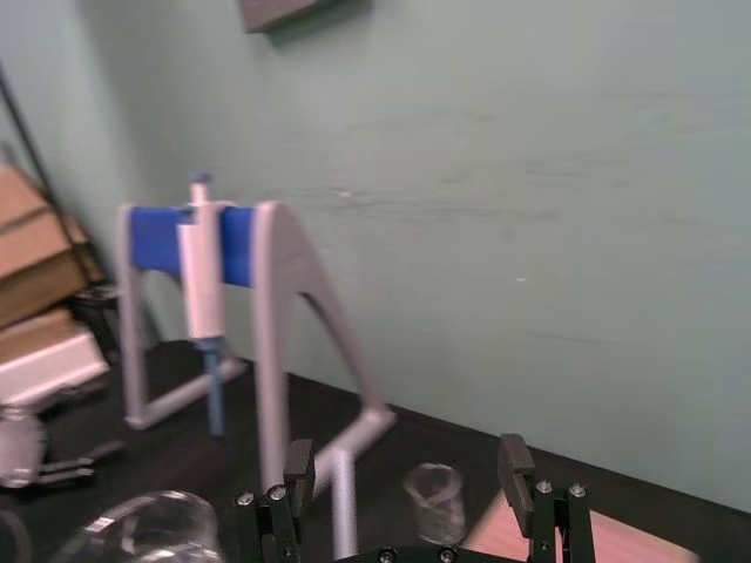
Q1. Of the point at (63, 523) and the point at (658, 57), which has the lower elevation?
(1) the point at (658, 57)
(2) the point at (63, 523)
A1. 2

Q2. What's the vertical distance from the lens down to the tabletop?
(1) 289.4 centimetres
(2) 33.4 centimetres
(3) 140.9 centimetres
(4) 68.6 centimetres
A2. 2

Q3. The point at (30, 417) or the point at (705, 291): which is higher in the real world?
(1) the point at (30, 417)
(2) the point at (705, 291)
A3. 1

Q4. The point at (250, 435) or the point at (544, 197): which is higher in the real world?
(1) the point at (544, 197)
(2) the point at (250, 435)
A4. 1

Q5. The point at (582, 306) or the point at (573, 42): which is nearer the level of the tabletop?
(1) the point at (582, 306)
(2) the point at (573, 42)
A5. 1

